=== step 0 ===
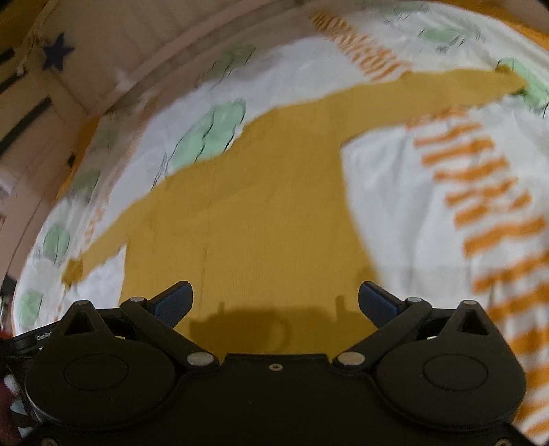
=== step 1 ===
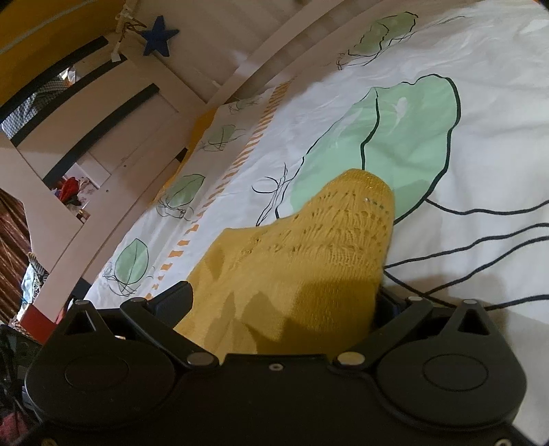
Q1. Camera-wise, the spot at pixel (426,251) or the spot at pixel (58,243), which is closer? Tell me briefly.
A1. That would be the spot at pixel (426,251).

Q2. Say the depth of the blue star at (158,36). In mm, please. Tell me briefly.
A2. Looks like 886 mm.

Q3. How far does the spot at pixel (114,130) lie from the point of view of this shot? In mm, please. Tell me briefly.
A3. It's about 895 mm away.

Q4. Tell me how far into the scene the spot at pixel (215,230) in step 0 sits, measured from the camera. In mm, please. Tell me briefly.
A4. 325 mm.

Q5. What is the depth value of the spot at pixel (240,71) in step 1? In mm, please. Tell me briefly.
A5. It's 940 mm away.

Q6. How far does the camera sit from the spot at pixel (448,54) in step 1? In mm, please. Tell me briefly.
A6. 209 mm.

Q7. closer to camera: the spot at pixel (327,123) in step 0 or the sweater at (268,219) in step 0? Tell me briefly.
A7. Should be the sweater at (268,219) in step 0.

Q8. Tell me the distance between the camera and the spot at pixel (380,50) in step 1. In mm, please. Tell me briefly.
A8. Maybe 417 mm.

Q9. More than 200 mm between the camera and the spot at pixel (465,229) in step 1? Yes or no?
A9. No.

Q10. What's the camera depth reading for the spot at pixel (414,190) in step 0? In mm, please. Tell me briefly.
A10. 222 mm.

